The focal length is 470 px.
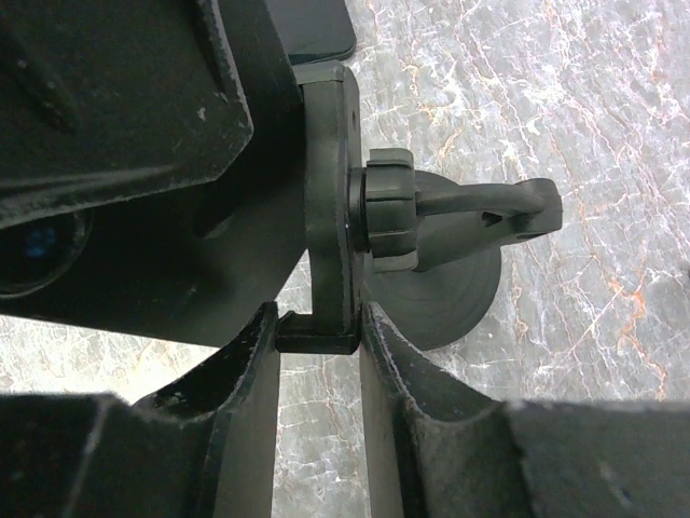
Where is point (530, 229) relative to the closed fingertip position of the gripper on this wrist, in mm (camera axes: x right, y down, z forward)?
(66, -27, 0)

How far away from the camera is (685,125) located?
0.335 meters

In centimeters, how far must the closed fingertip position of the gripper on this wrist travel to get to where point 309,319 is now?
1.9

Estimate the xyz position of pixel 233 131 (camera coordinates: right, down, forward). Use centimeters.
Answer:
(-1.9, -2.2, 7.9)

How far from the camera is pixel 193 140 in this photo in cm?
7.2

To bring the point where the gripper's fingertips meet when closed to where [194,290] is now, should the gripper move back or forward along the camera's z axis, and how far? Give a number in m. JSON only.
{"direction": "back", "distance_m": 0.031}

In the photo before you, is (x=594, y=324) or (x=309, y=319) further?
(x=594, y=324)

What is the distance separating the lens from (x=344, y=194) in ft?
0.385

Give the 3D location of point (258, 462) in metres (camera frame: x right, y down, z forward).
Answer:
(-0.017, 0.039, 0.089)

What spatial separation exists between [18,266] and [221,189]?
47 mm

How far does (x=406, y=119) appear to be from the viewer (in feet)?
1.018

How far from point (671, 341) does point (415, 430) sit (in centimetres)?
32.7

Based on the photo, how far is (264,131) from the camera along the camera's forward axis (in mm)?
109

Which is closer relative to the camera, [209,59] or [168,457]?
[168,457]

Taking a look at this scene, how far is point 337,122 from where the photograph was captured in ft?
0.388

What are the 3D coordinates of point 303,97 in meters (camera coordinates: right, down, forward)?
(-0.011, -0.041, 0.119)

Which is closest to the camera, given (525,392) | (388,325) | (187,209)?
(187,209)

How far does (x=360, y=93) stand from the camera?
308mm

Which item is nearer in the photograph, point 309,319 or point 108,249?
point 108,249

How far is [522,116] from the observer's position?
0.320 meters

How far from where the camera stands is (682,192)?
1.076ft

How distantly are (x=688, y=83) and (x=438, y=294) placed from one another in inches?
9.57

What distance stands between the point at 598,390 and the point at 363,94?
0.802 ft

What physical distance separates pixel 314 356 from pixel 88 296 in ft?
0.685

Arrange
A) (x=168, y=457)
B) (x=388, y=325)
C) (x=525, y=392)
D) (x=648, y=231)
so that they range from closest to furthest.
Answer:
(x=168, y=457), (x=388, y=325), (x=525, y=392), (x=648, y=231)

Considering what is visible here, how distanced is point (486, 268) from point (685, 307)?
0.466ft

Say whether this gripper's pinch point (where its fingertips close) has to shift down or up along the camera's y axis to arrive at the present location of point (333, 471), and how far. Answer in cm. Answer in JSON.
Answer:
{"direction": "down", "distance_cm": 10.9}
